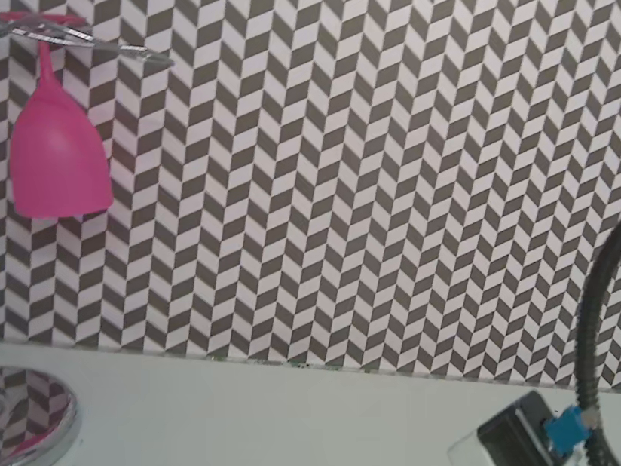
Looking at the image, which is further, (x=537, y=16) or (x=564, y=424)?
(x=537, y=16)

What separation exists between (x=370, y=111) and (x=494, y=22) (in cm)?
17.0

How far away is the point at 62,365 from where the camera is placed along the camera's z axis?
593 millimetres

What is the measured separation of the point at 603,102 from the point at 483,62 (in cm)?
16.7

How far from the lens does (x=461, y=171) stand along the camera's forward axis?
0.602 m

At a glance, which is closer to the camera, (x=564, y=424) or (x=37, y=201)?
(x=564, y=424)

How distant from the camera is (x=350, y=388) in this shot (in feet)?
2.047

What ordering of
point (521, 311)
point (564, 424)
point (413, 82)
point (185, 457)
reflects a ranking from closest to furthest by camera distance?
1. point (564, 424)
2. point (185, 457)
3. point (413, 82)
4. point (521, 311)

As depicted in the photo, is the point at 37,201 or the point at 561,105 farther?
the point at 561,105

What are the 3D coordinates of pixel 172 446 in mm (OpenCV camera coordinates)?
(-124, 187, 508)

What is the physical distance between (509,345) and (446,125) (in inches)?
12.21

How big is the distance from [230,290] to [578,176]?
0.462 meters

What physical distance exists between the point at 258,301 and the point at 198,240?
0.337ft

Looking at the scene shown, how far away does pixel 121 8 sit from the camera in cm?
53.0

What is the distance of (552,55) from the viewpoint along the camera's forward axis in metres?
0.558

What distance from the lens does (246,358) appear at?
0.671 metres

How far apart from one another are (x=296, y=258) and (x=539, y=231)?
318mm

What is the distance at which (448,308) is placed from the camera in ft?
2.180

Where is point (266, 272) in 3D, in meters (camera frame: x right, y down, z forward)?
(-0.047, 0.046, 0.637)

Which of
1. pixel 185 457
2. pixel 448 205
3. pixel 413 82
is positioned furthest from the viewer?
pixel 448 205

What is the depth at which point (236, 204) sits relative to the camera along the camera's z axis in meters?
0.605

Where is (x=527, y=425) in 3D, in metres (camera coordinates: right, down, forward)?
(0.099, 0.081, 0.222)

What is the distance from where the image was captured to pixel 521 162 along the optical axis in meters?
0.602
